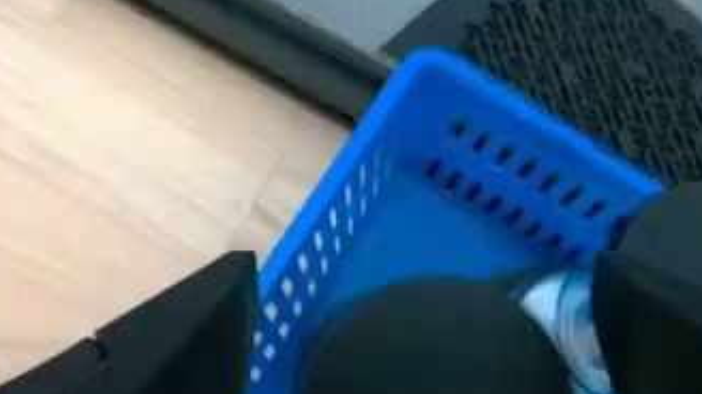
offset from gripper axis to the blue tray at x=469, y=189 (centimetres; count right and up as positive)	2.4, -2.7
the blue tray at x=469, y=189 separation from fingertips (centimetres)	10.5
